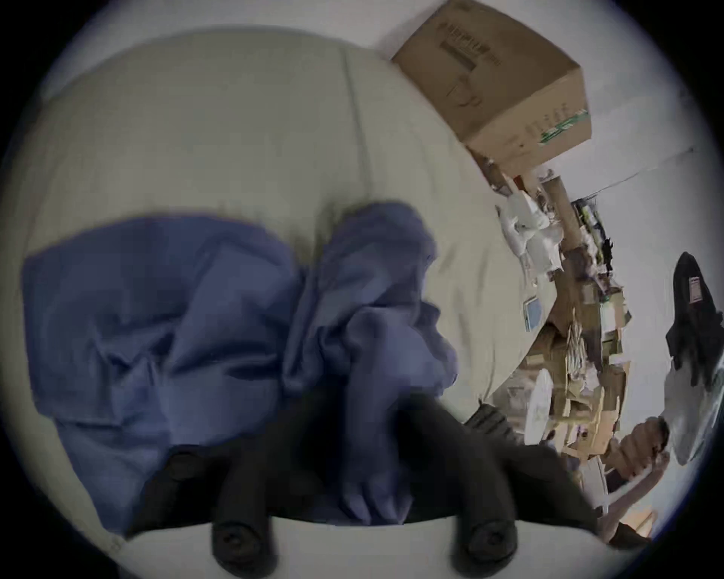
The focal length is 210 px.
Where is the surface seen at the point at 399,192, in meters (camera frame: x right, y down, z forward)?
(0.043, -0.113, 0.227)

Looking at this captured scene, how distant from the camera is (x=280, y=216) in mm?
152

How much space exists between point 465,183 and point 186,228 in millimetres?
415

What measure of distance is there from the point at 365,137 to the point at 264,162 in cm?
13.7

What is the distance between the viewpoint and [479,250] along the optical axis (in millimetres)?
309

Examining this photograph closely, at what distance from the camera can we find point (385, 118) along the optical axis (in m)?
0.253

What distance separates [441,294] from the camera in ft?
0.773

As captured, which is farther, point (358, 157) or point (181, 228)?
point (358, 157)

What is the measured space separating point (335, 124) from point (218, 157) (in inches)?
5.49

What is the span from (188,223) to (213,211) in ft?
0.067

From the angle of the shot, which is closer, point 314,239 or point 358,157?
point 314,239

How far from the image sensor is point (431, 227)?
0.809 ft

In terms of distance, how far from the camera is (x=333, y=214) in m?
0.177

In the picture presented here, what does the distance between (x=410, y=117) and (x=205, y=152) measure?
0.338 meters

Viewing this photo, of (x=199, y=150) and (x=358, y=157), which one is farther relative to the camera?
(x=358, y=157)

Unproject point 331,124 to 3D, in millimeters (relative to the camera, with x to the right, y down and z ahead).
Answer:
(-35, -191, 196)

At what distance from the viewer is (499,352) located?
302mm

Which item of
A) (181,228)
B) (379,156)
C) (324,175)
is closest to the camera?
(181,228)

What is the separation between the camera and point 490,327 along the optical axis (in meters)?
0.291

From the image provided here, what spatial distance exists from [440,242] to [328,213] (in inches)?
5.84

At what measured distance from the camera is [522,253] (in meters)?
0.426

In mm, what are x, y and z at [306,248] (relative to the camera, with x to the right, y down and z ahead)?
(-43, -32, 160)

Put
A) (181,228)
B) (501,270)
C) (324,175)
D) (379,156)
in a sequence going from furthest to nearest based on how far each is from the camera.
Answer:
(501,270) → (379,156) → (324,175) → (181,228)
